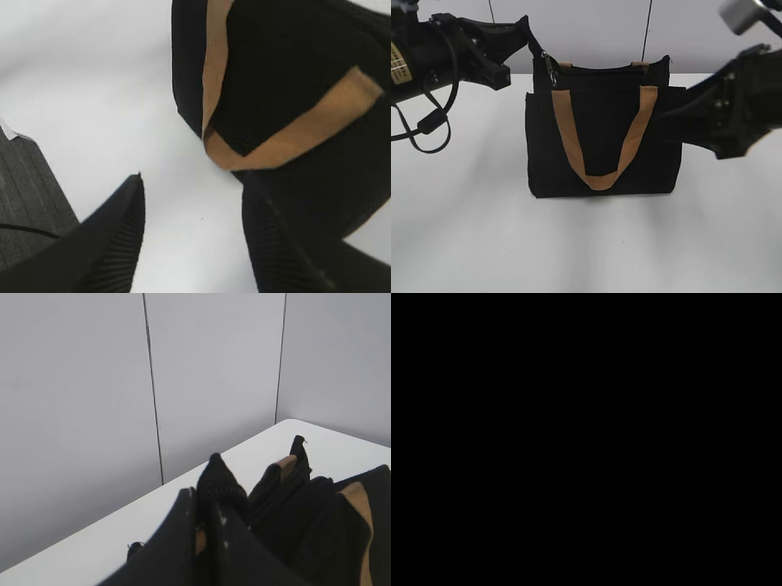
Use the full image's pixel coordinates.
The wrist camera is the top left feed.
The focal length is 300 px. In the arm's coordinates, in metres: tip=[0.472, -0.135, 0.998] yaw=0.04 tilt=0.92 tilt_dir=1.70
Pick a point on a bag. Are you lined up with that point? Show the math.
Bag: pixel (293, 110)
Going straight down, the gripper lands at: (217, 256)
Gap right in the picture ≈ 0.070 m
Gap up in the picture ≈ 0.087 m
Picture right, in the arm's axes = (cos(yaw), sin(yaw)) = (cos(0.04), sin(0.04)) = (0.999, 0.040)
Picture up, in the arm's axes = (-sin(yaw), cos(yaw)) = (-0.040, 0.999)
Move = gap right * picture right + gap up * picture up = 0.070 * (0.999, 0.040) + 0.087 * (-0.040, 0.999) = (0.066, 0.090) m
Goal = tip + move = (0.472, -0.135) + (0.066, 0.090) = (0.538, -0.045) m
Length of the move = sqrt(0.066^2 + 0.090^2) = 0.112 m
Lined up (within 0.02 m)? 0.112 >= 0.02, so no
